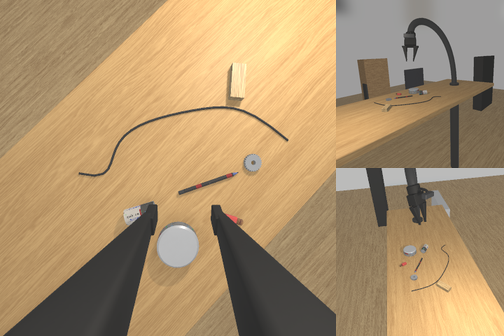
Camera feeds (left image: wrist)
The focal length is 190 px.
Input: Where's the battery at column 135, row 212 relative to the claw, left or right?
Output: left
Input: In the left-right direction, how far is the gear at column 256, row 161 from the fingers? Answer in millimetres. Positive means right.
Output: 155
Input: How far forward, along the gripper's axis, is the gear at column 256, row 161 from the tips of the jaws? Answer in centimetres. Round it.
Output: 26
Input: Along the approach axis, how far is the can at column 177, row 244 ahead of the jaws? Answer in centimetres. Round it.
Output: 18
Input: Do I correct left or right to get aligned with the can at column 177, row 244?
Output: left
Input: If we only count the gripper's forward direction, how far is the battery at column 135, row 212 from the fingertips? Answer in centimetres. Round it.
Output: 20
